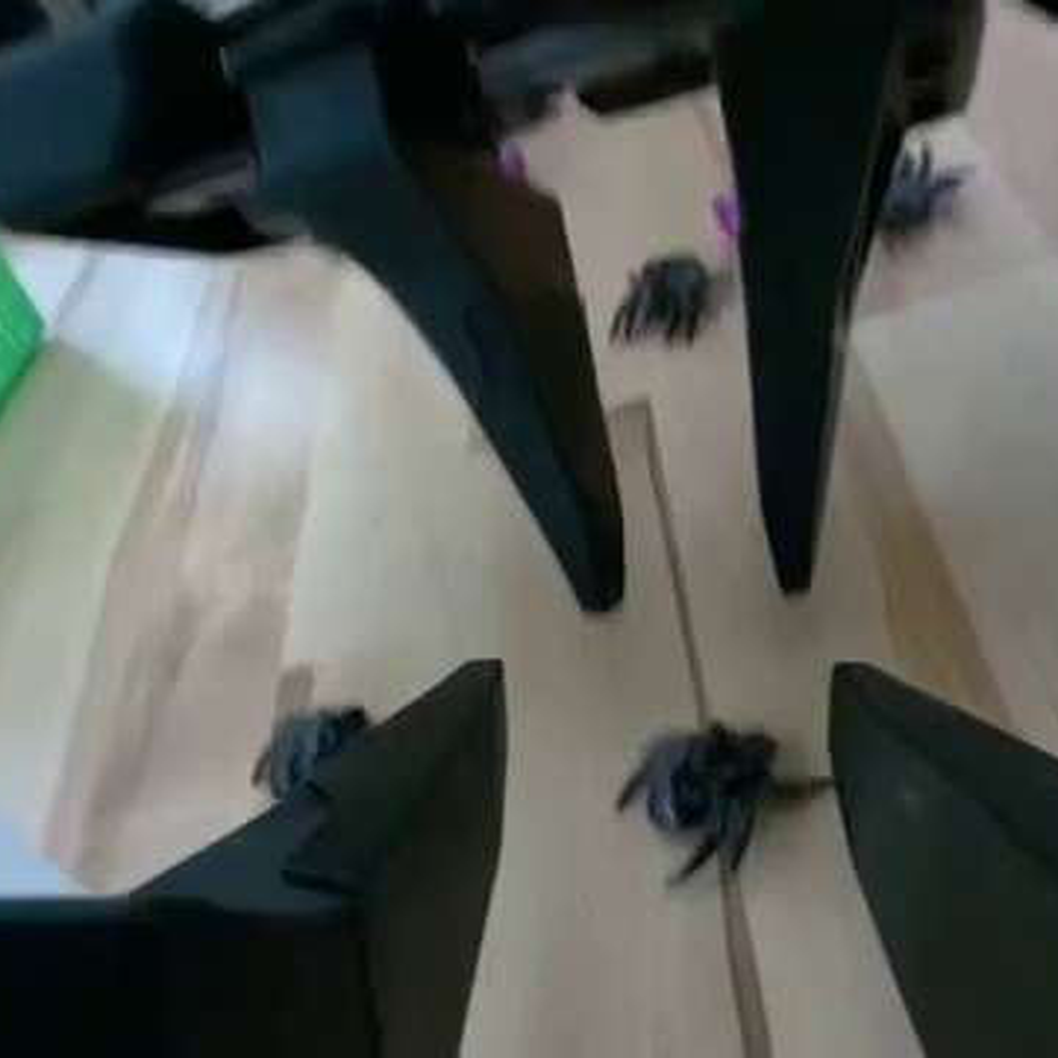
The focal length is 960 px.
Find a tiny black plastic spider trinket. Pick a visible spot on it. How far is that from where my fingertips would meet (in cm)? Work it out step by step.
Where the fingertips would meet: pixel (672, 704), depth ≈ 11.0 cm
Tiny black plastic spider trinket: pixel (671, 283), depth ≈ 22.5 cm
Ahead = object depth - fingertip depth = 22.5 - 11.0 = 11.5 cm
Right of the fingertips ≈ 1.0 cm
Down from the fingertips ≈ -7.9 cm
Total distance = √(ahead² + right² + down²) = √(11.5² + 1.0² + (-7.9)²) = 14.0 cm
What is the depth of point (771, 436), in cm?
13.1
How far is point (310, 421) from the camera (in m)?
0.25
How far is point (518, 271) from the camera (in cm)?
14.5
